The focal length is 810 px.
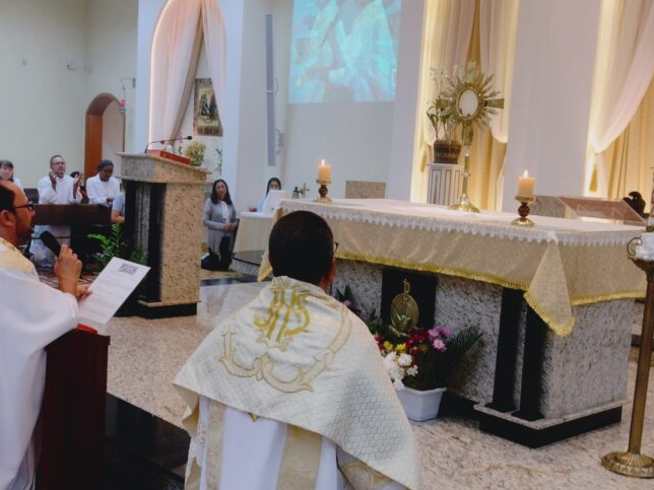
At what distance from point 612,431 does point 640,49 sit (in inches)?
246

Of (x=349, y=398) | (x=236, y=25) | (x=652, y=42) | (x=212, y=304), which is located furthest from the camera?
(x=236, y=25)

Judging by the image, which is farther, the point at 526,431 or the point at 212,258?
the point at 212,258

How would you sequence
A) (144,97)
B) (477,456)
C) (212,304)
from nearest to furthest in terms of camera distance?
(477,456) → (212,304) → (144,97)

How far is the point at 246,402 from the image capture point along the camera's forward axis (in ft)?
6.92

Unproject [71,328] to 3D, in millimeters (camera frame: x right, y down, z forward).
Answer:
(-940, 306, 2973)

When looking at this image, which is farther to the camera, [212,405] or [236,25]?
[236,25]

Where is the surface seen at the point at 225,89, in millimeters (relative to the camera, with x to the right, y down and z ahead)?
(-1679, -2583, 13445)

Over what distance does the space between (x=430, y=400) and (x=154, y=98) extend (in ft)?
39.9

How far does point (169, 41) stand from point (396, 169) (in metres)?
6.80

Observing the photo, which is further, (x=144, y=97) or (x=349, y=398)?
(x=144, y=97)

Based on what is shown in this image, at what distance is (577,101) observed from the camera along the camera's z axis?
30.8 feet

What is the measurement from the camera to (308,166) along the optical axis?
1306 cm

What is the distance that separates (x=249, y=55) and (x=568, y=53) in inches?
220

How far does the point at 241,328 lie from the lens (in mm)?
2188

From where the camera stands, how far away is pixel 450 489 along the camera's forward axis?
364 centimetres

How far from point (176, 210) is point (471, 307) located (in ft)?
10.5

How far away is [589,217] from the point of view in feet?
23.6

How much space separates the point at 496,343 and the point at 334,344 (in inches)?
107

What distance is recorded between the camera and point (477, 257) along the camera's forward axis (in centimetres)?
449

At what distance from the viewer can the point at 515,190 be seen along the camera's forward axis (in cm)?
924

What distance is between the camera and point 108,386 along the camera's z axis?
192 inches

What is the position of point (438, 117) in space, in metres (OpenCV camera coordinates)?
(0.83, -0.95, 6.04)
